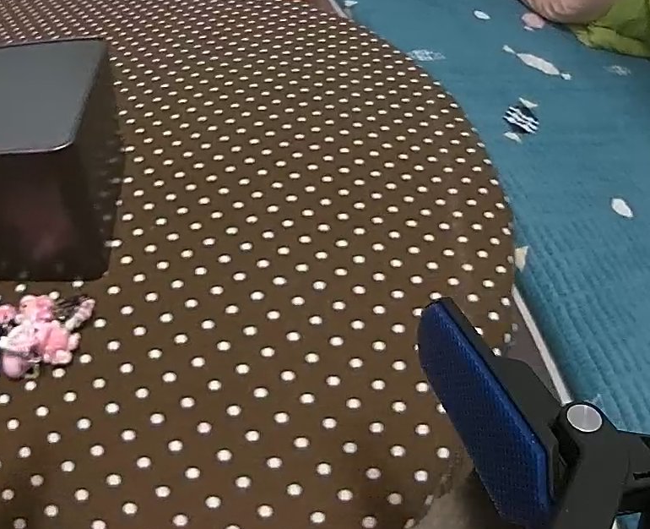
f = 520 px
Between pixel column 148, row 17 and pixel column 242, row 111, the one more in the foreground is pixel column 242, row 111.
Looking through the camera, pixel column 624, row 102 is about 99.0 cm away.
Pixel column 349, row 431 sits 17.9 cm from the camera.
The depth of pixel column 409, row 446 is 17.7 cm.
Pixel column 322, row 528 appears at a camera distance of 15.5 cm.
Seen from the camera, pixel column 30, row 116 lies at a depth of 16.7 cm.
